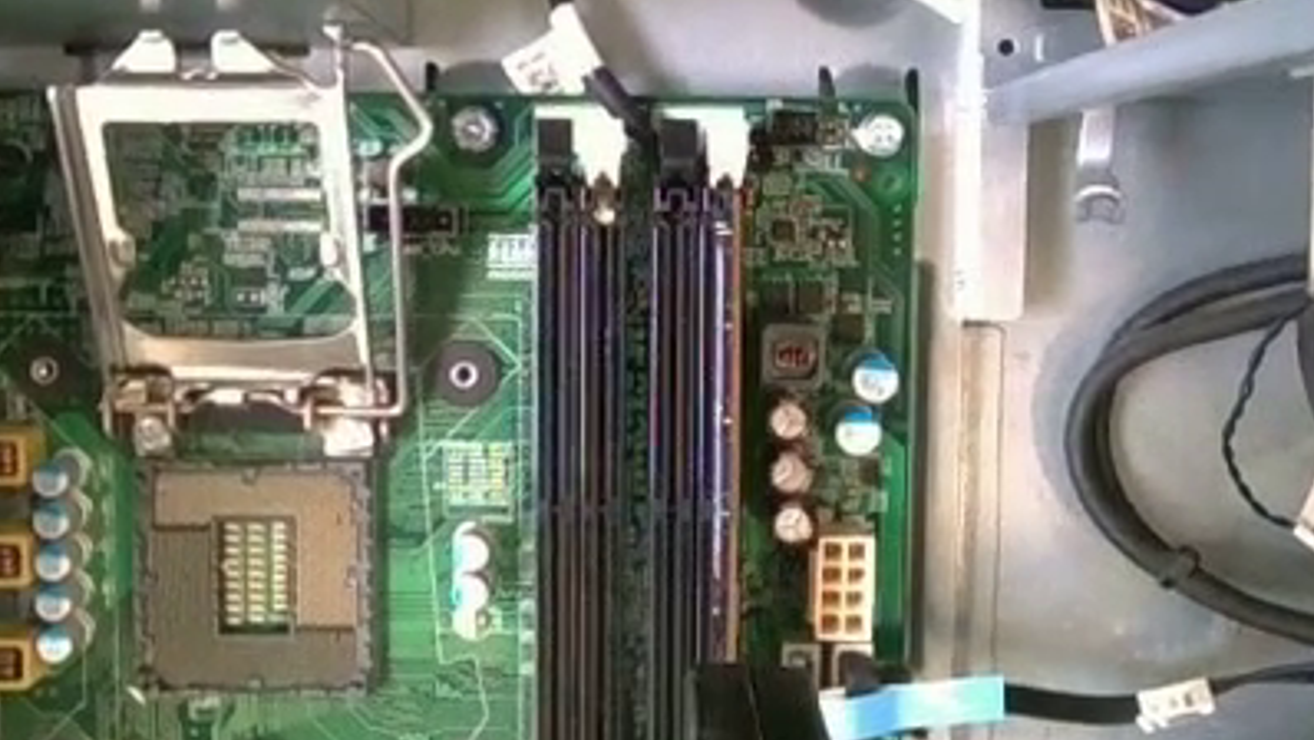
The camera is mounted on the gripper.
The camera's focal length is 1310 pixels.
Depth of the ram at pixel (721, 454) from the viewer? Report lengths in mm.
The estimated depth of the ram at pixel (721, 454) from the camera is 213 millimeters.
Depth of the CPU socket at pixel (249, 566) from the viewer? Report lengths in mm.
The estimated depth of the CPU socket at pixel (249, 566) from the camera is 236 millimeters.
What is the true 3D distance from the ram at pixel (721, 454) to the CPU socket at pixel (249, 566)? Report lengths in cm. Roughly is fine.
The ram at pixel (721, 454) and the CPU socket at pixel (249, 566) sit about 9 centimeters from each other.
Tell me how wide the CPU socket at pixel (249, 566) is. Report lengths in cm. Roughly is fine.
In reality, the CPU socket at pixel (249, 566) is 4 centimeters wide.
